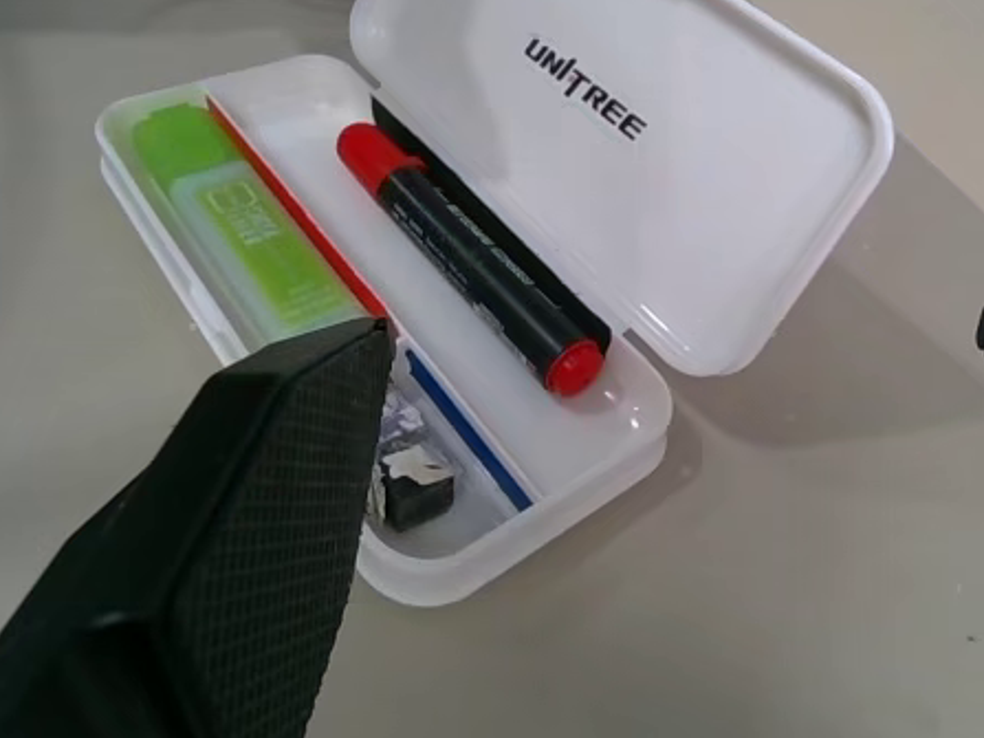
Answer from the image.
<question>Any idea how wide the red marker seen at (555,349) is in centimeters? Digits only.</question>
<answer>1.7</answer>
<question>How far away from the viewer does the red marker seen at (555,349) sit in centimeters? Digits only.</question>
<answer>23.6</answer>
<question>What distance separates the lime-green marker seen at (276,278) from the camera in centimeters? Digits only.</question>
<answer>24.7</answer>
